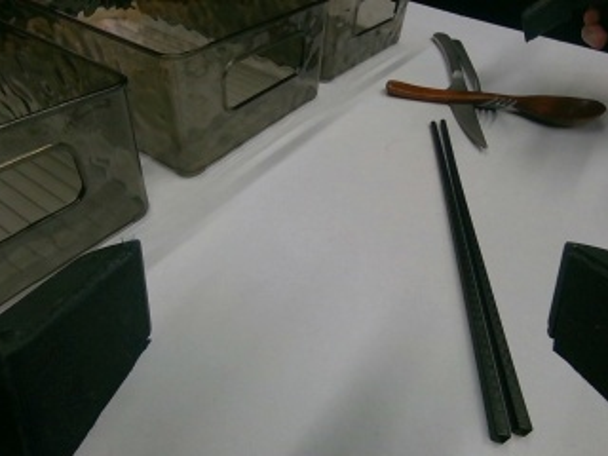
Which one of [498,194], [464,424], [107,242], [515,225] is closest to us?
[464,424]

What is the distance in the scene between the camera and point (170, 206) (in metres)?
0.240

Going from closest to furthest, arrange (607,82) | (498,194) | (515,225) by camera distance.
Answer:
(515,225)
(498,194)
(607,82)

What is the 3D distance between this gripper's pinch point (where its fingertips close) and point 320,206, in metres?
0.138

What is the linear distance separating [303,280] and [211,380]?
2.58 inches

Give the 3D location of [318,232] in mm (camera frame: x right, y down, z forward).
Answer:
(8, 3, 233)

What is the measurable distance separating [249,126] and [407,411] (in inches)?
7.87

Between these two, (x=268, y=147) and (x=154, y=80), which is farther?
(x=268, y=147)

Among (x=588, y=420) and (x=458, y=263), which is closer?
(x=588, y=420)

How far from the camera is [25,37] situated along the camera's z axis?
0.704ft

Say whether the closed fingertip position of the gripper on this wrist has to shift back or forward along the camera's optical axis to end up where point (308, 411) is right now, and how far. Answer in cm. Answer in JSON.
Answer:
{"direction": "forward", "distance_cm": 4.9}

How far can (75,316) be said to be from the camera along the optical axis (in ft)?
0.213

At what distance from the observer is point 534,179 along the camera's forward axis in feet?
0.936

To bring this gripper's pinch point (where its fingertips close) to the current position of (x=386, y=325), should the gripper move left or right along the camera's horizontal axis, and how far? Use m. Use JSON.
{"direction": "right", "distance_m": 0.027}

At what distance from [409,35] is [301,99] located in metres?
0.219

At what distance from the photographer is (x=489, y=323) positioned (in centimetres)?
19.3

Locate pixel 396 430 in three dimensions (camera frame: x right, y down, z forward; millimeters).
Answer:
(36, 79, 159)

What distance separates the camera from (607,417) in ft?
0.547

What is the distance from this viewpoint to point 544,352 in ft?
0.614

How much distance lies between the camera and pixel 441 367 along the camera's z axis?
179 millimetres

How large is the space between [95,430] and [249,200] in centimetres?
14.0

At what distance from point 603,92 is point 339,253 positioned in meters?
0.356

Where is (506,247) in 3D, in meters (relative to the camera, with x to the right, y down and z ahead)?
(0.117, 0.012, 0.235)

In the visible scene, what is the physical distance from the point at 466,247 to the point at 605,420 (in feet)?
0.323

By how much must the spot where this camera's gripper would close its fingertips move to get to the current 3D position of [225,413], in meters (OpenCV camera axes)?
(-0.042, 0.064, 0.046)

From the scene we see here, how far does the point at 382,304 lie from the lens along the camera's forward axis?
201 mm

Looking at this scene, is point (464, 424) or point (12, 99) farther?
point (12, 99)
